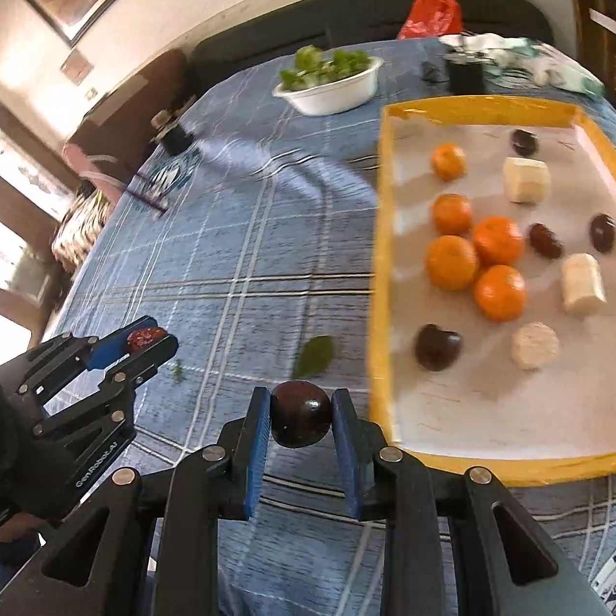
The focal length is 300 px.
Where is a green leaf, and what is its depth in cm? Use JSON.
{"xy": [314, 356], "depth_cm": 21.3}
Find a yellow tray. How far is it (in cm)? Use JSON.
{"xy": [378, 275], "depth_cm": 17.2}
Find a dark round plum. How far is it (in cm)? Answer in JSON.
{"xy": [301, 414], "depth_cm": 11.5}
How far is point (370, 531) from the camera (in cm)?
14.6
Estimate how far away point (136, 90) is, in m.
1.072
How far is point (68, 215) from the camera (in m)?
2.060
